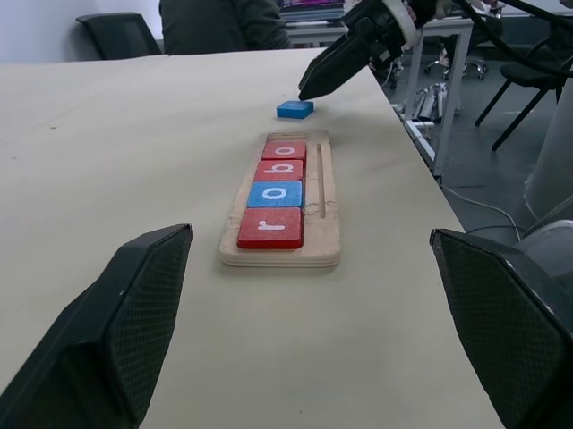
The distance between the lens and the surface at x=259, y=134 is 11.8 inches.
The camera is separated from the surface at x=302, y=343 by 5.0 inches.
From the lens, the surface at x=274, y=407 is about 4.1 inches away.
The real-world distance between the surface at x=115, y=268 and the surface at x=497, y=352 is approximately 3.1 inches.
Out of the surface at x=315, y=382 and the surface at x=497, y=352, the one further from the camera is the surface at x=315, y=382.
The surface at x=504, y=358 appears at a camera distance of 2.7 inches.
